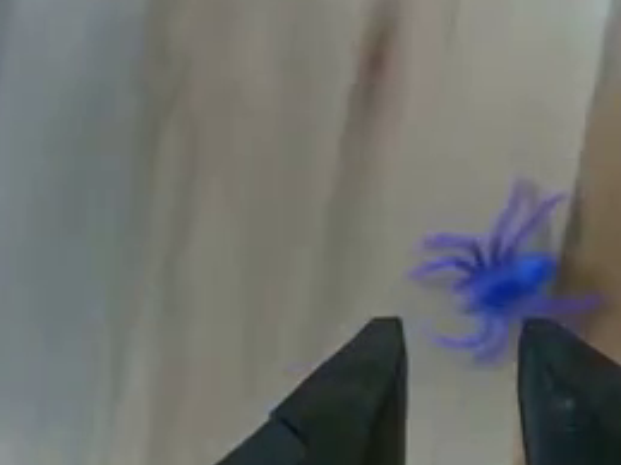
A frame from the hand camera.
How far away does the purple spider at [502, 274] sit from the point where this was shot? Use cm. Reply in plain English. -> The distance from the camera to the purple spider at [502, 274] is 14.0 centimeters.
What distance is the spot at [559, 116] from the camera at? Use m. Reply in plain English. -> Seen from the camera, the spot at [559, 116] lies at a depth of 0.136 meters.
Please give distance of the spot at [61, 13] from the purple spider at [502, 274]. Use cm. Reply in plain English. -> In the real scene, the spot at [61, 13] and the purple spider at [502, 274] are separated by 10.1 centimeters, point to point.
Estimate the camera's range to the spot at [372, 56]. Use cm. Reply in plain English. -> The spot at [372, 56] sits 14.4 centimeters from the camera.
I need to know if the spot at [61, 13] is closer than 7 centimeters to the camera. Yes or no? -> No.
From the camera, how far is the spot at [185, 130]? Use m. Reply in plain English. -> The range from the camera to the spot at [185, 130] is 0.155 meters.
